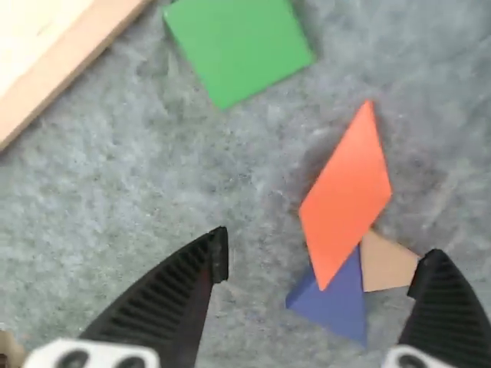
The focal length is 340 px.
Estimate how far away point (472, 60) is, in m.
0.119
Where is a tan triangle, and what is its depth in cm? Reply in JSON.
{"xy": [387, 264], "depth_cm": 14.9}
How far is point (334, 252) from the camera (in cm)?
13.5
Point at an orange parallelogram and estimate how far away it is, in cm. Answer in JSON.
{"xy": [347, 195], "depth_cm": 12.6}
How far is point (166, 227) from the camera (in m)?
0.151
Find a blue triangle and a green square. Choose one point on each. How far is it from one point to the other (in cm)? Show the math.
Blue triangle: at (334, 302), depth ≈ 15.7 cm
Green square: at (236, 46), depth ≈ 11.0 cm
Difference across the image ≈ 10.6 cm
Depth difference = 15.7 − 11.0 = 4.7 cm
Distance = √(difference across the image² + depth difference²) = √(10.6² + 4.7²) = 11.6 cm
